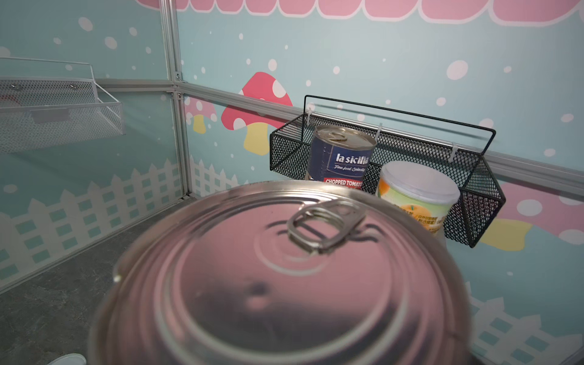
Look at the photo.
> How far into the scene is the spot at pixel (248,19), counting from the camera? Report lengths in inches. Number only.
22.0
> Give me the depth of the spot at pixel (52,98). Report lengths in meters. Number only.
0.489
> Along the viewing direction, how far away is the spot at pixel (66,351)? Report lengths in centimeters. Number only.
40.1
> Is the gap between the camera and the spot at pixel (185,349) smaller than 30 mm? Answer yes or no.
no
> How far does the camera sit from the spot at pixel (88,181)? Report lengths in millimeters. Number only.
621
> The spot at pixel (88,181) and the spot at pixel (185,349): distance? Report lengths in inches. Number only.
31.5
